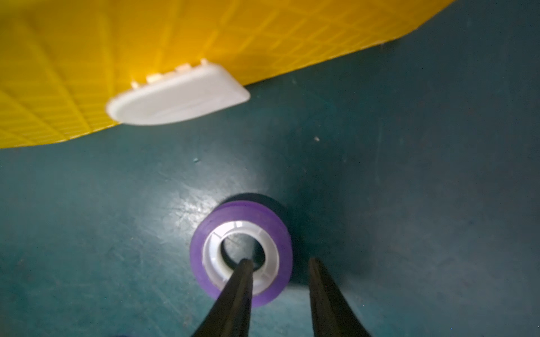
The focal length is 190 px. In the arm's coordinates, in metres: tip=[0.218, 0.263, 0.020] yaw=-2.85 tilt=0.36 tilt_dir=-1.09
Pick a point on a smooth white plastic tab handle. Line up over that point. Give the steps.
Smooth white plastic tab handle: at (147, 108)
Spot straight below the gripper: (282, 273)
Gap right in the picture ≈ -0.045 m
Gap up in the picture ≈ 0.072 m
Picture right, in the arm's axes = (cos(yaw), sin(yaw)) = (cos(-2.85), sin(-2.85)) = (-0.958, -0.287)
Picture up, in the arm's axes = (-sin(yaw), cos(yaw)) = (0.287, -0.958)
Move = gap right × picture right + gap up × picture up = -0.045 × (-0.958, -0.287) + 0.072 × (0.287, -0.958) = (0.064, -0.056) m
New position = tip + move = (0.218, 0.263) + (0.064, -0.056) = (0.282, 0.207) m
Length of the move = √(0.064² + (-0.056)²) = 0.085 m
Lined up before the move (within 0.02 m)? 0.085 ≥ 0.02, so no
